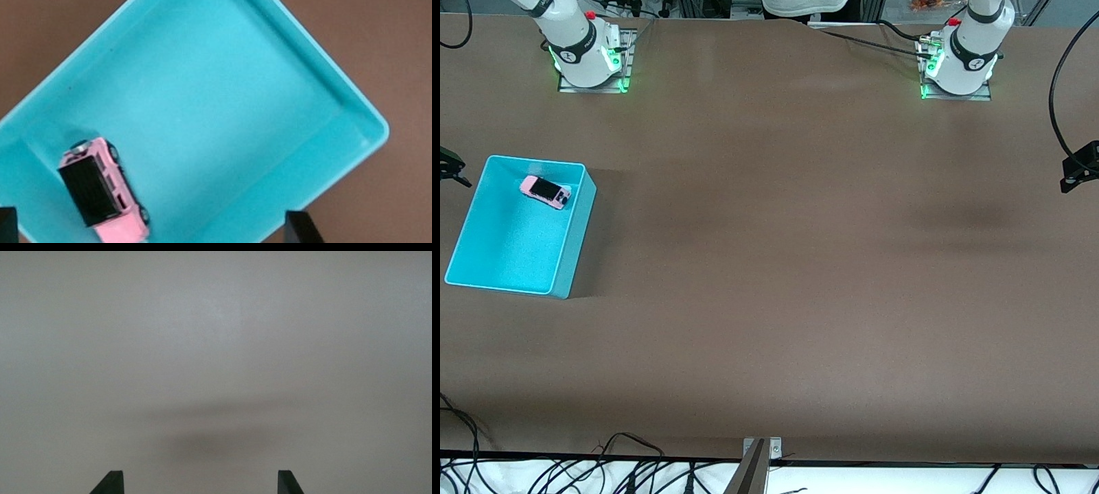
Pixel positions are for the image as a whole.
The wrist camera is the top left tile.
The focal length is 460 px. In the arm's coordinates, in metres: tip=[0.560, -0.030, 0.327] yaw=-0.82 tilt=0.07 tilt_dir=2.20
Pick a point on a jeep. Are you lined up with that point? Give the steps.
Jeep: at (106, 196)
Spot straight below the gripper: (193, 79)
Error right in the picture ≈ -0.085 m
Error up in the picture ≈ -0.108 m
Picture right, in the arm's axes = (cos(yaw), sin(yaw)) = (cos(-0.82), sin(-0.82)) = (0.682, -0.731)
Picture up, in the arm's axes = (-sin(yaw), cos(yaw)) = (0.731, 0.682)
Move = error right * picture right + error up * picture up = -0.085 * (0.682, -0.731) + (-0.108) * (0.731, 0.682) = (-0.137, -0.012) m
Goal = tip + move = (0.560, -0.030) + (-0.137, -0.012) = (0.423, -0.042) m
Length of the move = sqrt((-0.137)^2 + (-0.012)^2) = 0.138 m
Lined up (within 0.02 m)? 0.138 >= 0.02, so no
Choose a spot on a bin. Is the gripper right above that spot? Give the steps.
Bin: at (241, 76)
Spot straight below the gripper: (193, 79)
Error right in the picture ≈ 0.050 m
Error up in the picture ≈ 0.002 m
Picture right, in the arm's axes = (cos(yaw), sin(yaw)) = (cos(-0.82), sin(-0.82)) = (0.682, -0.731)
Picture up, in the arm's axes = (-sin(yaw), cos(yaw)) = (0.731, 0.682)
Move = error right * picture right + error up * picture up = 0.050 * (0.682, -0.731) + 0.002 * (0.731, 0.682) = (0.036, -0.035) m
Goal = tip + move = (0.560, -0.030) + (0.036, -0.035) = (0.596, -0.065) m
Length of the move = sqrt(0.036^2 + (-0.035)^2) = 0.050 m
Lined up (within 0.02 m)? 0.050 >= 0.02, so no
